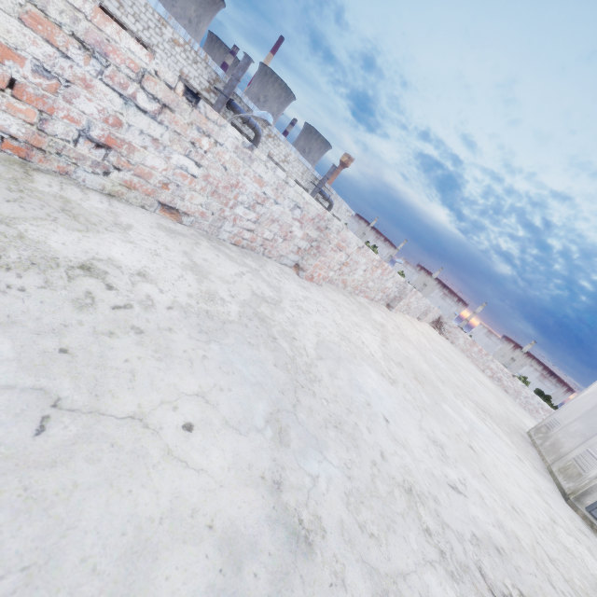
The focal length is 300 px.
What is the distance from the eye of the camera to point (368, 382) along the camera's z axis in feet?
7.88

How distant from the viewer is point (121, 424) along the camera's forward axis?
0.82 m

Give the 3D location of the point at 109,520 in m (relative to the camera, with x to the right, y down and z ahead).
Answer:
(-0.41, 0.48, 0.64)

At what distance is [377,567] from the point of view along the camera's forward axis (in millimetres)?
1031

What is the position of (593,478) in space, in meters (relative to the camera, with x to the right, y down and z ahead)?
(3.87, 2.35, 3.91)

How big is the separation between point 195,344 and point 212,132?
1467 millimetres

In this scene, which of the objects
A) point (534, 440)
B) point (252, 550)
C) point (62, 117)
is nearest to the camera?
point (252, 550)

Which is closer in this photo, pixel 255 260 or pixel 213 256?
pixel 213 256

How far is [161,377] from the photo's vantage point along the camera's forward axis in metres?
1.04

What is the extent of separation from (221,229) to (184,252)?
0.71 m

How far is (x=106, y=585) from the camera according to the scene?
57cm

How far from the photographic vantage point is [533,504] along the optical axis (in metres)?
2.87

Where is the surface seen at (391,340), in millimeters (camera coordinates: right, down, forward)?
(1404, 628, 4516)

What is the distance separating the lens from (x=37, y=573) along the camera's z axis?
52 cm

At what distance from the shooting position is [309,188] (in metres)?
31.8

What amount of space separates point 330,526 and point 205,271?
1.51m

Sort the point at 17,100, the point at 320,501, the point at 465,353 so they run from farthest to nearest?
the point at 465,353 → the point at 17,100 → the point at 320,501

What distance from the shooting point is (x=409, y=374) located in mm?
3592

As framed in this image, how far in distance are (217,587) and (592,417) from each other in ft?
23.7

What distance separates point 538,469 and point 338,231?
466cm

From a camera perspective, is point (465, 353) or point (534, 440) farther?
point (465, 353)

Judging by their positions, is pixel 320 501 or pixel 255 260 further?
pixel 255 260

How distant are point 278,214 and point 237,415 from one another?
7.08 feet
